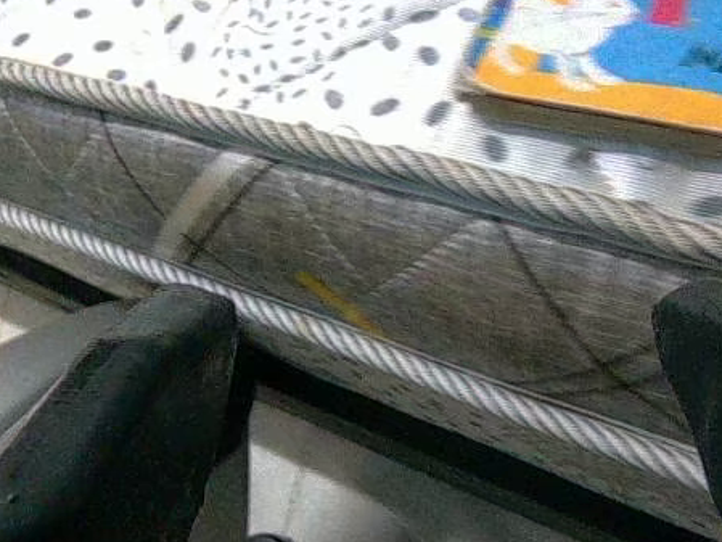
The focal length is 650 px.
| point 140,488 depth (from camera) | 7.0 centimeters |
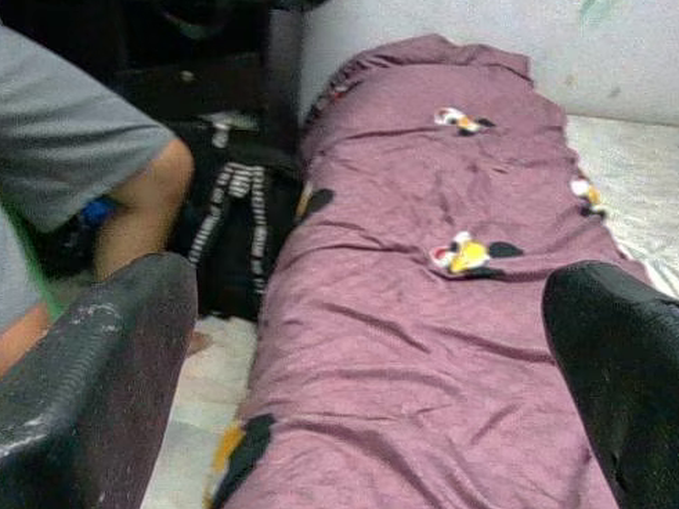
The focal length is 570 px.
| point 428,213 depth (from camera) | 86.4 centimeters |
